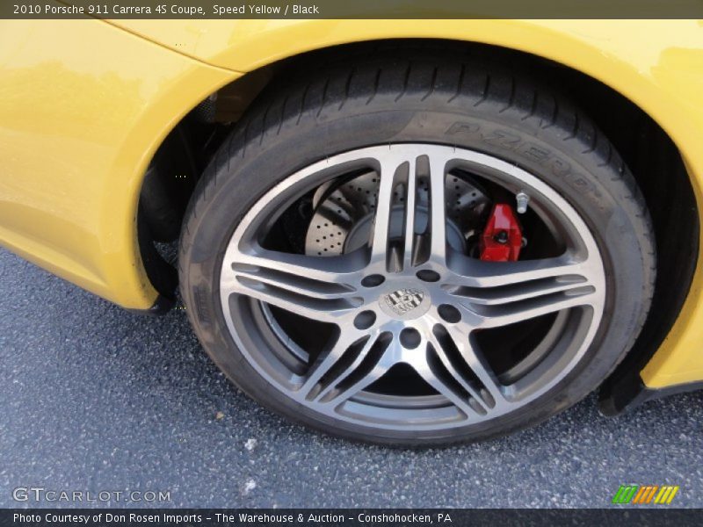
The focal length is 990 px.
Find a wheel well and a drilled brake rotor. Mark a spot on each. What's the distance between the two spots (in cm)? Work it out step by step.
Wheel well: at (573, 83), depth ≈ 136.7 cm
Drilled brake rotor: at (359, 208), depth ≈ 149.2 cm
Offset across the image ≈ 33.8 cm
Depth offset = 149.2 − 136.7 = 12.5 cm
Straight-line distance = √(offset across the image² + depth offset²) = √(33.8² + 12.5²) = 36.0 cm
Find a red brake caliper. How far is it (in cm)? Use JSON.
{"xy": [501, 235], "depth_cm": 146.0}
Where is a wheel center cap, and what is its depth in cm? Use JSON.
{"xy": [405, 303], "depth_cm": 143.0}
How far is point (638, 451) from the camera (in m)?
1.556
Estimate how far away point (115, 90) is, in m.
1.226
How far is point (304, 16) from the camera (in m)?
1.164
